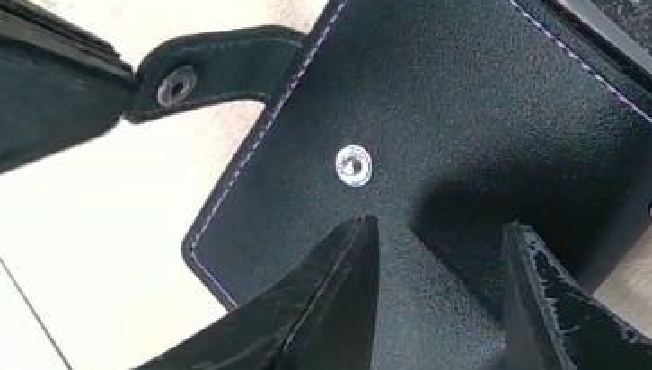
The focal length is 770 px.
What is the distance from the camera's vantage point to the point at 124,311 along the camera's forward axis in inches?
9.77

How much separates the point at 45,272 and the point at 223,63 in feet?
0.441

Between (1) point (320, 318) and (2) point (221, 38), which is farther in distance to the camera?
(2) point (221, 38)

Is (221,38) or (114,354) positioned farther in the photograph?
(114,354)

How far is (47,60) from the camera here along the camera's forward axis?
5.33 inches

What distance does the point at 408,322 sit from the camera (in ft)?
0.548

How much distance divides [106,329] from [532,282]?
178 mm

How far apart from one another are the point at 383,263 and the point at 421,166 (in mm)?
24

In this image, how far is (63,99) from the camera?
141mm

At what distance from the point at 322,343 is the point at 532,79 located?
0.228 feet

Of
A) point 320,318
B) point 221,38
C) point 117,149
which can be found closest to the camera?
point 320,318

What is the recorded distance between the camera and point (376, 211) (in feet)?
0.543

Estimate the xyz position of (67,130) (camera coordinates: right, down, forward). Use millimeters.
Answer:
(-44, -10, 146)

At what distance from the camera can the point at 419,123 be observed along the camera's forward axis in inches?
6.10

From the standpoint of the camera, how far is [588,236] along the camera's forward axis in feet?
0.459

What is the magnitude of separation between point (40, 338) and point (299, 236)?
0.440 ft

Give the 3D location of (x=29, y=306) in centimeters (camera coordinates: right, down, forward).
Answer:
(-9.3, 3.8, 27.7)

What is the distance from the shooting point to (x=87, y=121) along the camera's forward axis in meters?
0.146

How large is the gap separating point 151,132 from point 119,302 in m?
0.055

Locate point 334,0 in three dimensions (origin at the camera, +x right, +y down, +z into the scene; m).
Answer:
(0.002, -0.038, 0.161)

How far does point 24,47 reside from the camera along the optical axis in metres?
0.132

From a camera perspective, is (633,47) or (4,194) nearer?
(633,47)

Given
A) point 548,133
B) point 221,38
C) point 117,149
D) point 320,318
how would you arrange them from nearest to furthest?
point 320,318 → point 548,133 → point 221,38 → point 117,149
